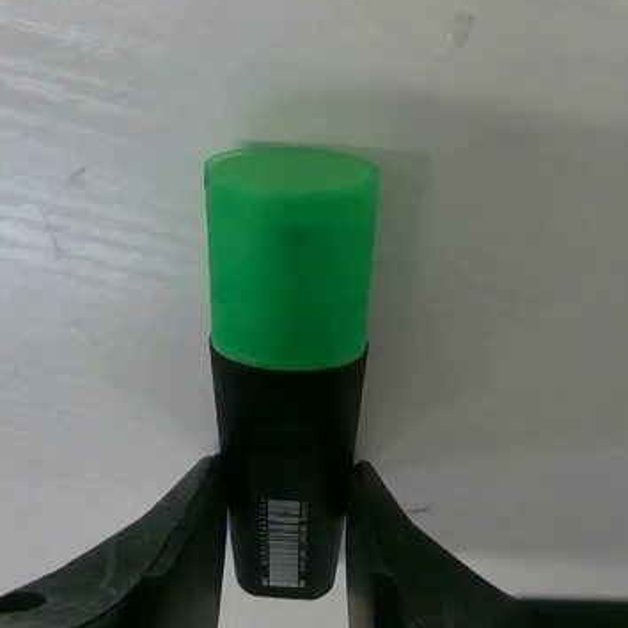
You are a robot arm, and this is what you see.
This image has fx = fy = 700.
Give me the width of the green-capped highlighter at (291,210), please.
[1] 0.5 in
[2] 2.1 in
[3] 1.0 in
3
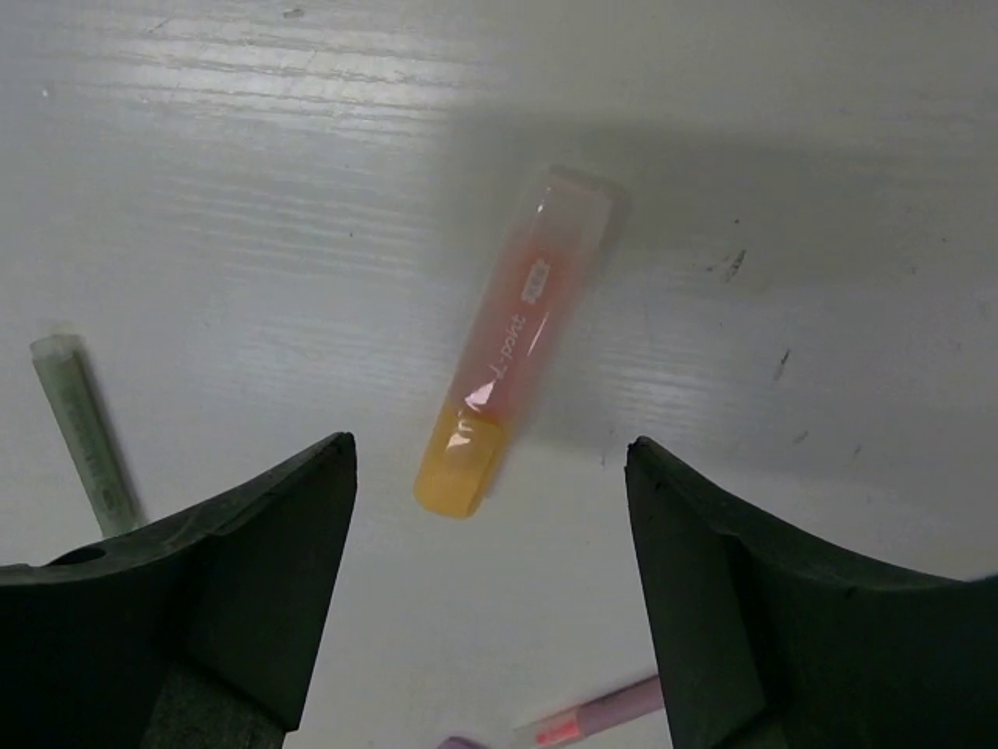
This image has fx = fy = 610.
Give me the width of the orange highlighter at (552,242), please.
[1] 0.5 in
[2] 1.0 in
2
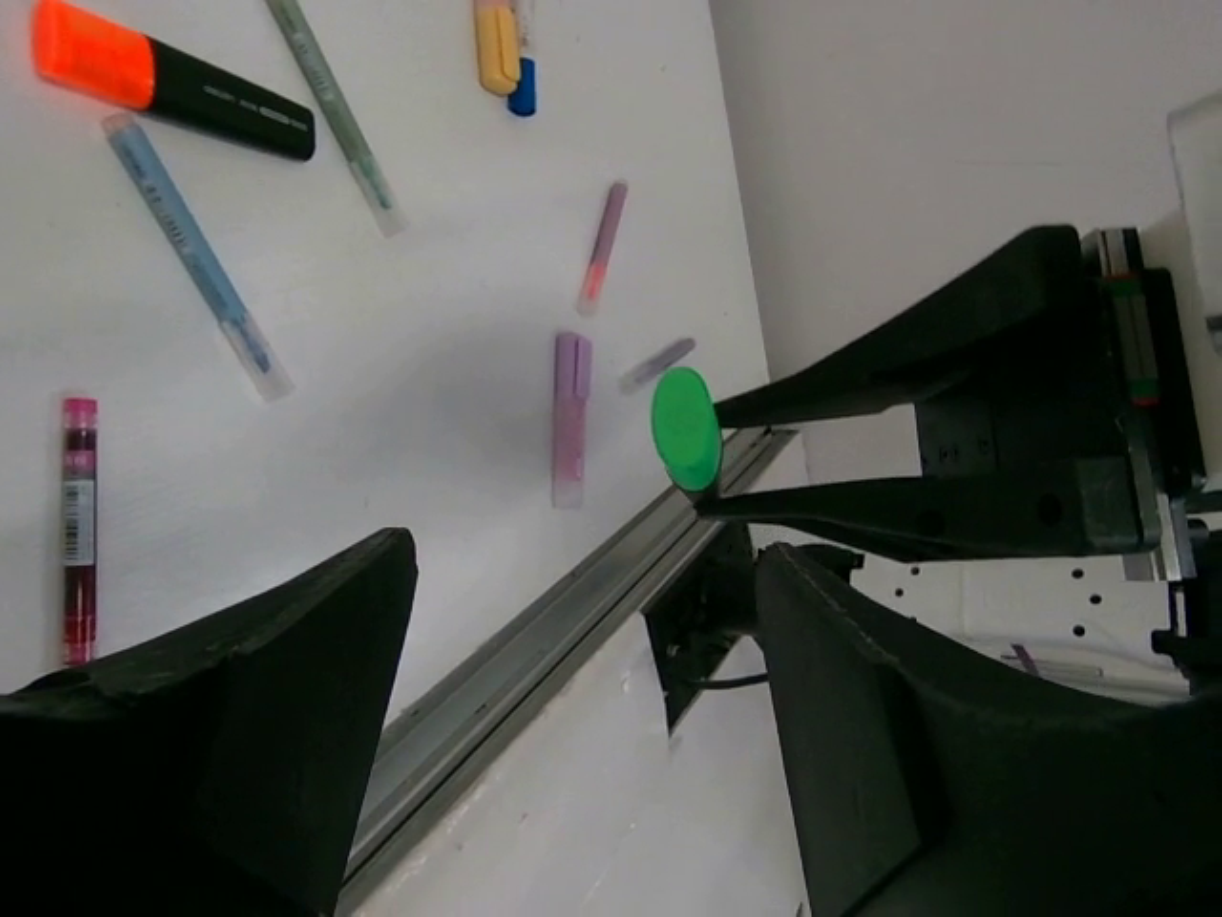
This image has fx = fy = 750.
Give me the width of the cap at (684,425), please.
0.6 in
